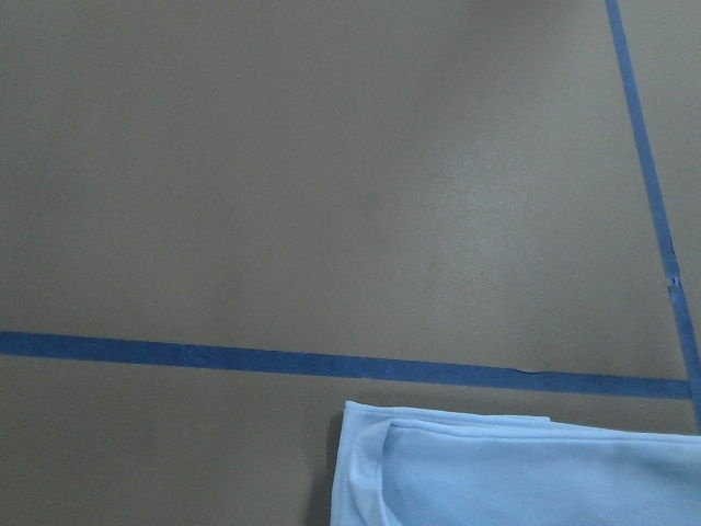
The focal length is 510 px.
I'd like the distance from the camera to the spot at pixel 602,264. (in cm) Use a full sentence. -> The z-distance from the camera to the spot at pixel 602,264 is 28.3 centimeters.
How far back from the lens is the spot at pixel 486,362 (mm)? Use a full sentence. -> In camera coordinates, the spot at pixel 486,362 has a depth of 249 millimeters.
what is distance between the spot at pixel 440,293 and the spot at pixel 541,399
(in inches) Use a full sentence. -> The spot at pixel 541,399 lies at a distance from the spot at pixel 440,293 of about 2.8 inches.
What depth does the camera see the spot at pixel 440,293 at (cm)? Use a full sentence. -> The z-distance from the camera to the spot at pixel 440,293 is 25.7 centimeters.
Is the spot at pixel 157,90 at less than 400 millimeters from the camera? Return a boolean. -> true
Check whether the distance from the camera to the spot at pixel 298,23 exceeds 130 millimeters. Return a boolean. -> true
